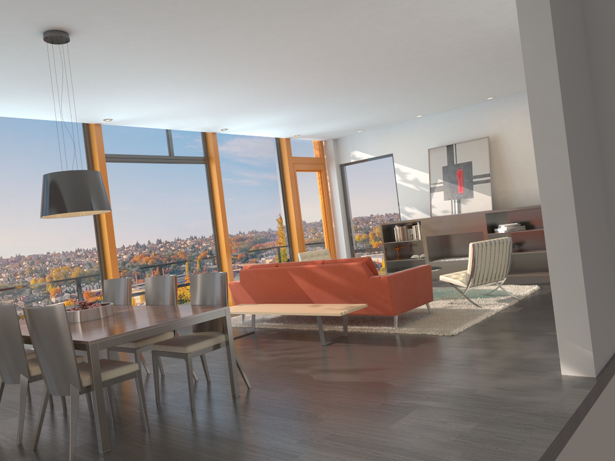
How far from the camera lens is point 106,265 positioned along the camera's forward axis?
311 inches

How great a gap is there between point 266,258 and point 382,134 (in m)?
3.56

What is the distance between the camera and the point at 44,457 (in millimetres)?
3404

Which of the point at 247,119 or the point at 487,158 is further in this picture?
the point at 487,158

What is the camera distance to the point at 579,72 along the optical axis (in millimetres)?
4134

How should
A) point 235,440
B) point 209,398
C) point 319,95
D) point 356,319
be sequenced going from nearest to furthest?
1. point 235,440
2. point 209,398
3. point 356,319
4. point 319,95

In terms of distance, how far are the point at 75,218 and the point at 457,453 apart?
21.4ft

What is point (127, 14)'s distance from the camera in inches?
170

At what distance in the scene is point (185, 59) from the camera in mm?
5535

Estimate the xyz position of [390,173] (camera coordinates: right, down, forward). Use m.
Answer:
(1.74, -1.10, 11.22)

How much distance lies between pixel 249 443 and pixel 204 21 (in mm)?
3454

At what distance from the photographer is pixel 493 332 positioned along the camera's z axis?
5286 mm

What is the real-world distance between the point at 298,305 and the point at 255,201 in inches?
178

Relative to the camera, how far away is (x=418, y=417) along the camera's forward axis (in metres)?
3.31

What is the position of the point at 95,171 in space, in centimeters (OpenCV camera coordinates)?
(-178, -46, 448)

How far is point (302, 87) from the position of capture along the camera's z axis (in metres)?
7.23

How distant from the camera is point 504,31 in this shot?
232 inches

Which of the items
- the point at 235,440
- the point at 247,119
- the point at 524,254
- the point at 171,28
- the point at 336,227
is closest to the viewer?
the point at 235,440

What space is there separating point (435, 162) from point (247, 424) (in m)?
7.73

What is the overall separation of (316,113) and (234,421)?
20.5ft

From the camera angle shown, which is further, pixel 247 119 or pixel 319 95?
pixel 247 119

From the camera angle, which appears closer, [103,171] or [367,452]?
[367,452]

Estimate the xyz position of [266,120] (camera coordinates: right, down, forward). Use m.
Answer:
(-0.69, -1.79, 9.04)
